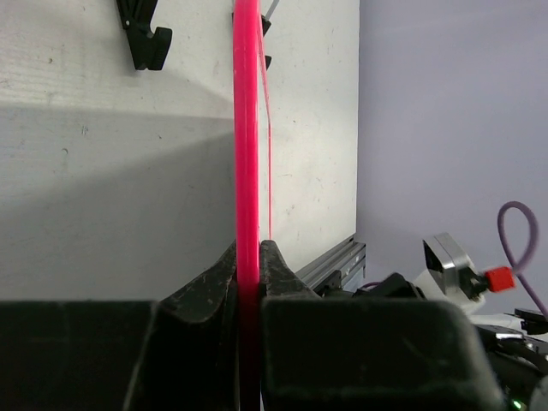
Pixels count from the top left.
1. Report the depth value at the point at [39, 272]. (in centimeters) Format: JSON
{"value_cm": 21}
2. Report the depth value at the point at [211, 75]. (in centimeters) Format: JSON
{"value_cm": 34}
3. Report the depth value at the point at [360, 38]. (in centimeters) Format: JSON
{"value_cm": 78}
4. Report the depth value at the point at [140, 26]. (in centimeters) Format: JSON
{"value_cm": 24}
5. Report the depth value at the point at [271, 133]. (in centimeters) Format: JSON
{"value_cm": 44}
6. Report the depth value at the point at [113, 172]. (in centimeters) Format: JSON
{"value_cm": 25}
